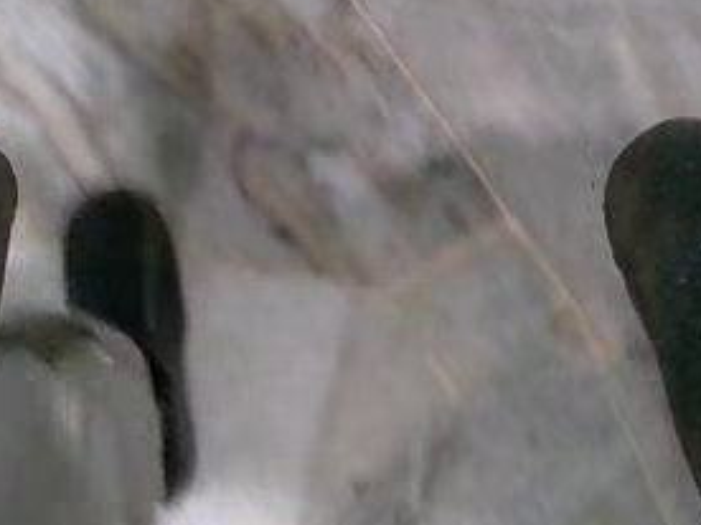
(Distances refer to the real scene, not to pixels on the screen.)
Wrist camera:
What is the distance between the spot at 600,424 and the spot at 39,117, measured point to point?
It's about 39.6 cm.
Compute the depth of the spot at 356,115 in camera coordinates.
Approximately 63.7 cm.
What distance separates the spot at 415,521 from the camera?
Estimated at 67.9 cm.
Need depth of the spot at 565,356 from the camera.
Looks like 66.8 cm.
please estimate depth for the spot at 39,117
The depth is 62.3 cm.
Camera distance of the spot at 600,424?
Depth: 67.7 cm.
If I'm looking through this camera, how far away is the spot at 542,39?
It's roughly 64.1 cm from the lens.
